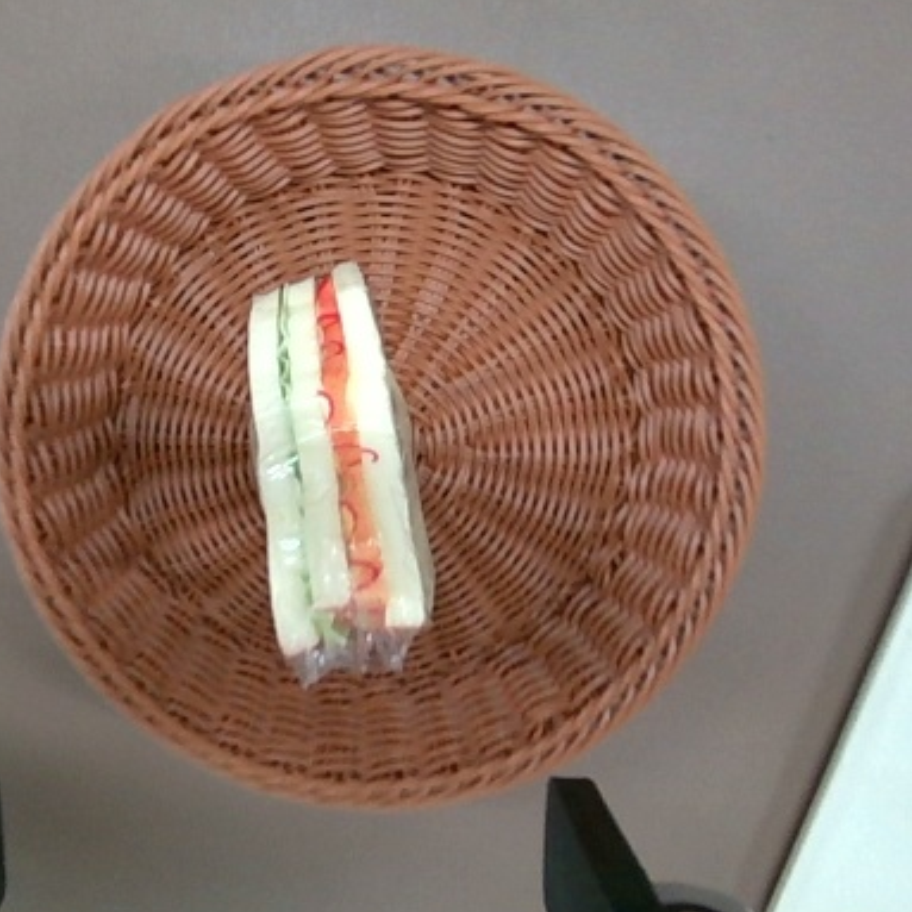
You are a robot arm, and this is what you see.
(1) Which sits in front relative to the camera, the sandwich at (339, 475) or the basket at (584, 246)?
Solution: the sandwich
